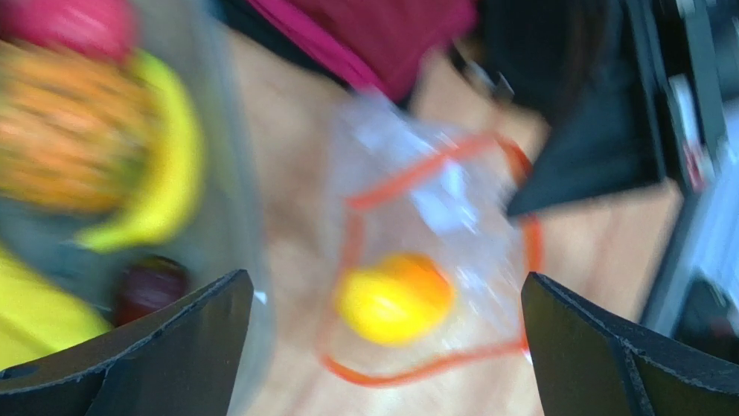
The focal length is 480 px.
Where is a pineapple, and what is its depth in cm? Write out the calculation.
Position in the image: (53, 143)
Endpoints: (32, 205), (77, 54)
Apparent size = sqrt((77 - 32)^2 + (205 - 54)^2) = 158 px
True size: about 9.6 cm
Depth = focal length * true size / apparent size = 480 * 9.6 / 158 = 29.2 cm
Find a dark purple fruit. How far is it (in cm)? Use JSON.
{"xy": [155, 282], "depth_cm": 33.2}
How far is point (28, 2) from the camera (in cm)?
31.5
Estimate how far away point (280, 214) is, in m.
0.41
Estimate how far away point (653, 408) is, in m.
0.08
